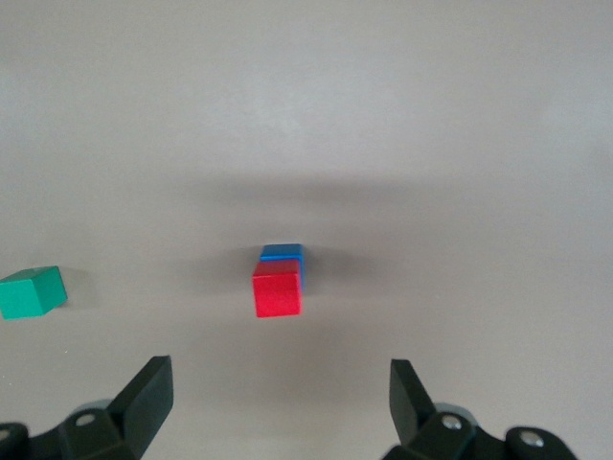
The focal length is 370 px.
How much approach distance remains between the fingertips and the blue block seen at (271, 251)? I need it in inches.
The blue block seen at (271, 251) is 11.6 inches ahead.

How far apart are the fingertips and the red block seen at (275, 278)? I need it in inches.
The gap is 8.9 inches.

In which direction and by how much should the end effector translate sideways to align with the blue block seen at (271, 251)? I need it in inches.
1.3 inches to the left or so.

